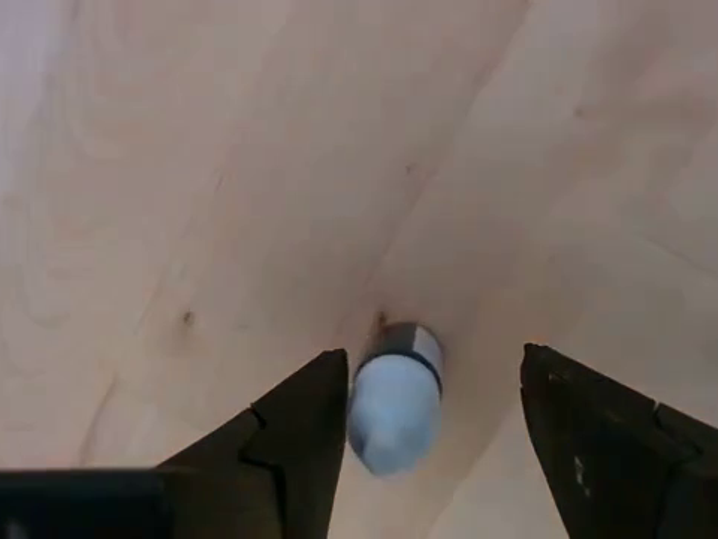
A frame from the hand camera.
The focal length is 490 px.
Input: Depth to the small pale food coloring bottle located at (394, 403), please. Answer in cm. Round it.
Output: Roughly 9 cm.
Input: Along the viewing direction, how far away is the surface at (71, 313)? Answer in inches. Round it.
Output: The depth is 5 in.
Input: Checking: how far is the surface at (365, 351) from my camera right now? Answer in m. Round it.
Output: The depth is 0.12 m.
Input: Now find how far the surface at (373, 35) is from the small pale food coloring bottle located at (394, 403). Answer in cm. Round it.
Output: It's about 8 cm.
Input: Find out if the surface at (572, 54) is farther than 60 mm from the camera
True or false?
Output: True.
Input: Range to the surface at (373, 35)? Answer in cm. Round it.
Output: Roughly 11 cm.
